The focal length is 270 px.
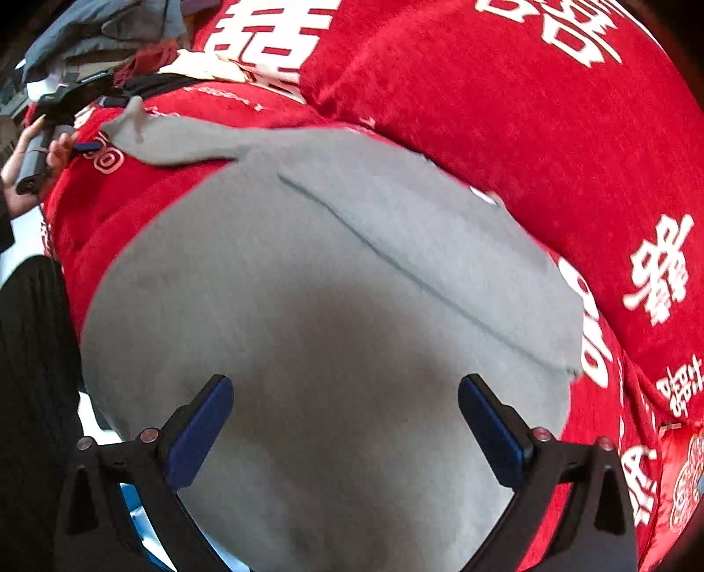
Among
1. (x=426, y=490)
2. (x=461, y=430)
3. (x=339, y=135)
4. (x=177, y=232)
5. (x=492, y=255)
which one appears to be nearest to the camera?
(x=426, y=490)

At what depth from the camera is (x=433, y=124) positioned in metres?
0.326

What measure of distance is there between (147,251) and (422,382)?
241mm

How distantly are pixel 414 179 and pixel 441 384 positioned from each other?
0.804 ft

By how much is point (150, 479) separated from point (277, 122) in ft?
1.568

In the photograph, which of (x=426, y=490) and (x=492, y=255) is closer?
(x=426, y=490)

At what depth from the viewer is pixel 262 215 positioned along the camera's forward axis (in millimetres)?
218

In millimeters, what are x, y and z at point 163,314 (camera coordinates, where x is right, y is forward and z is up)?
(-133, 164, -12)

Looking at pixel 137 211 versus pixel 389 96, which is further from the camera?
pixel 389 96

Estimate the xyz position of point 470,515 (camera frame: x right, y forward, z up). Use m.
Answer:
(0.086, 0.128, -0.152)

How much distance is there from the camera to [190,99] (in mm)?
344

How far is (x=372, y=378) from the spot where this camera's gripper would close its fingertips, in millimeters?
47

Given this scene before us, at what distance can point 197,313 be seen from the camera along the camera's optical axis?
17.0 cm

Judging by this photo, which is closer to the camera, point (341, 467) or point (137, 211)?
point (341, 467)

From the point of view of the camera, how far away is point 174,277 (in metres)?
0.178

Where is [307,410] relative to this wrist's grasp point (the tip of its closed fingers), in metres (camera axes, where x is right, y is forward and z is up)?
(-0.025, 0.025, -0.032)

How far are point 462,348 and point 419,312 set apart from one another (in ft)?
0.146

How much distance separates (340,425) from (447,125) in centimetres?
39.4

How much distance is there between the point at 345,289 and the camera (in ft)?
0.652

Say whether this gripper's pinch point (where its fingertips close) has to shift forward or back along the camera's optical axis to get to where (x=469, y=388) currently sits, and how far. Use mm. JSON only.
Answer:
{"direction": "back", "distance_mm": 30}

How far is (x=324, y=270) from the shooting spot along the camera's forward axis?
203mm

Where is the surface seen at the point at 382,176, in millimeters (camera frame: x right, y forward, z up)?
(40, 282, 137)

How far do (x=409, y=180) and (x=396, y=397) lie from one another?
24.8cm

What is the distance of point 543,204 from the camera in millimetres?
301

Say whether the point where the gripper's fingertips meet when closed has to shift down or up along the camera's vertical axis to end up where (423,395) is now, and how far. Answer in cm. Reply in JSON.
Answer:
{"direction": "down", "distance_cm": 2.9}

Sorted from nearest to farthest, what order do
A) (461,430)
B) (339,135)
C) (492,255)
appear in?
(461,430) < (492,255) < (339,135)

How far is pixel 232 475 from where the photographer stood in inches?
4.94
